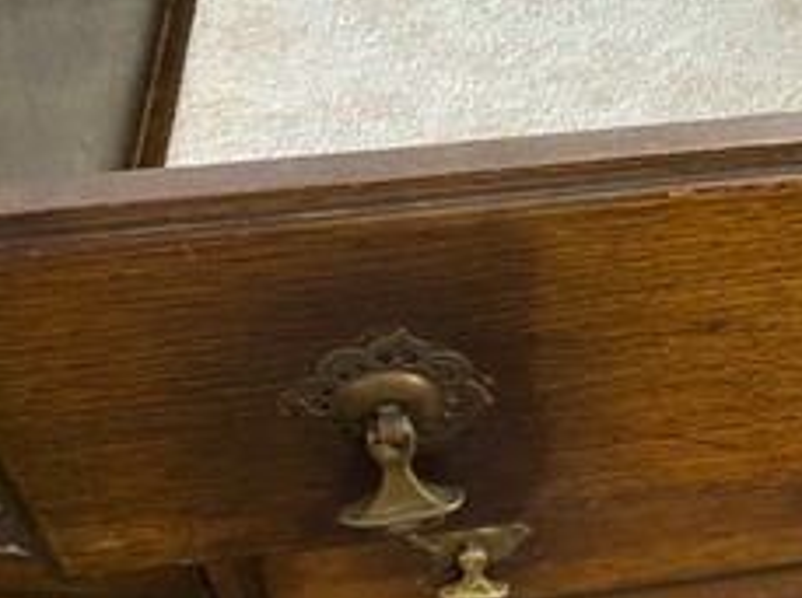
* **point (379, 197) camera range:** 72.8 cm
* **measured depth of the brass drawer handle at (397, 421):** 79.7 cm
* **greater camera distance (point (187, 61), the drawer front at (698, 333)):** point (187, 61)
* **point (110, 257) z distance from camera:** 72.4 cm
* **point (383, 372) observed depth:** 78.8 cm
